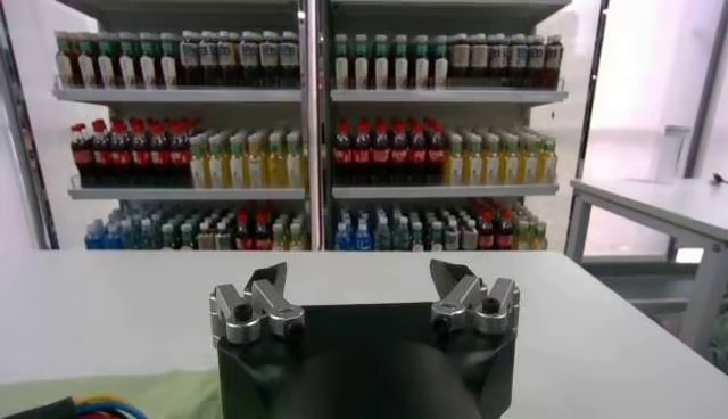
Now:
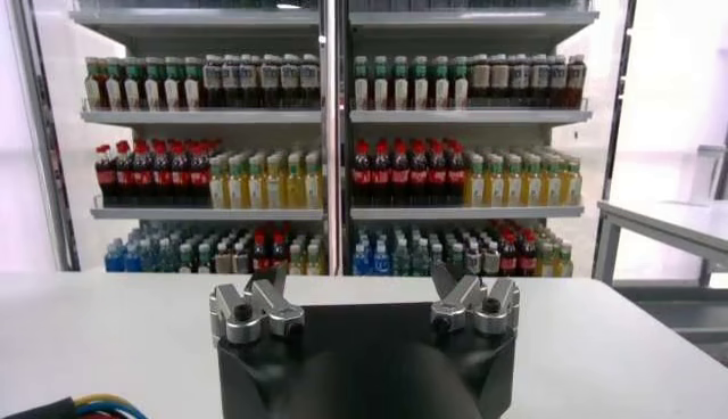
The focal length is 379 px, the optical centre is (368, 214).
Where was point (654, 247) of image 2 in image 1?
[626, 224]
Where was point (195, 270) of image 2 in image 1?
[177, 249]
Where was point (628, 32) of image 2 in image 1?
[604, 12]
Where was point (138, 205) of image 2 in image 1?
[117, 185]
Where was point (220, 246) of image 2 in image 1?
[202, 226]
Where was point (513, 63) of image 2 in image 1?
[492, 42]
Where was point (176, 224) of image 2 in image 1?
[157, 205]
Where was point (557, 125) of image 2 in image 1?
[535, 105]
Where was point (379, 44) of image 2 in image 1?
[359, 22]
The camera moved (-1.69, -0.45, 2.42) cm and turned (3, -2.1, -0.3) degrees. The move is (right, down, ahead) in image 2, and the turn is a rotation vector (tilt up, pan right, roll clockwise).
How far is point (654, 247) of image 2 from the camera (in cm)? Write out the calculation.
In image 1: (626, 224)
Lens distortion: small
Corrected for the turn = (626, 224) rotated by (-3, 2.1, 0.3) degrees = (648, 246)
Shift in x = 648 - 654 = -6 px, too small to triangulate
Estimated depth: about 212.3 cm
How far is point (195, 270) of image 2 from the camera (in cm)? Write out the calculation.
In image 1: (177, 249)
Lens distortion: small
Corrected for the turn = (177, 249) rotated by (-3, 2.1, 0.3) degrees = (193, 267)
Shift in y = 267 - 270 = -3 px, too small to triangulate
Estimated depth: about 148.7 cm
